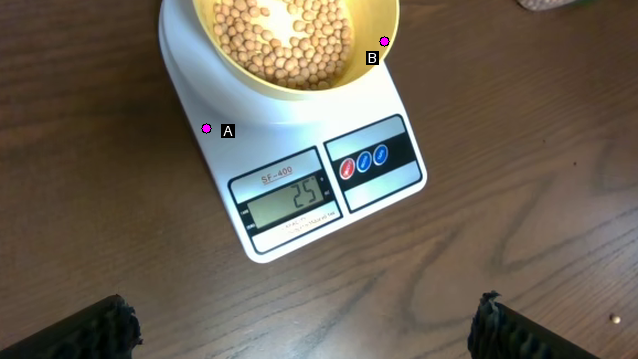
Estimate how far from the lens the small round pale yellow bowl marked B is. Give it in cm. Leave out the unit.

21.1

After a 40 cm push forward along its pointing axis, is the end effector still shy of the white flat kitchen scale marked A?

No.

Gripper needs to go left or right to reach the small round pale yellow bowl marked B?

right

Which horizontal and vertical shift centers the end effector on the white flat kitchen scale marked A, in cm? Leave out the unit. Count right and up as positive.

[-6.6, 0.8]

